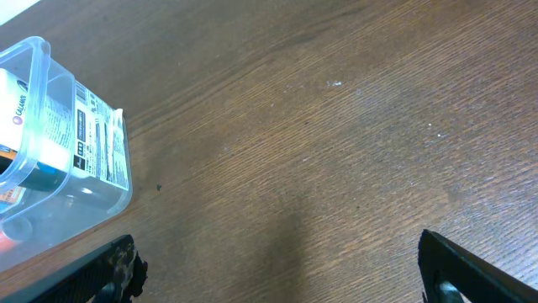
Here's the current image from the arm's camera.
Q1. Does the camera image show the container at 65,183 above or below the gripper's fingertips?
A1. above

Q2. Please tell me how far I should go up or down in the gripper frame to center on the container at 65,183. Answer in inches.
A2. 1.0 in down

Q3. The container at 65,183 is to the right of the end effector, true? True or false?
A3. false

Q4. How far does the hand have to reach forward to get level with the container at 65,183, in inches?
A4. approximately 3.4 in

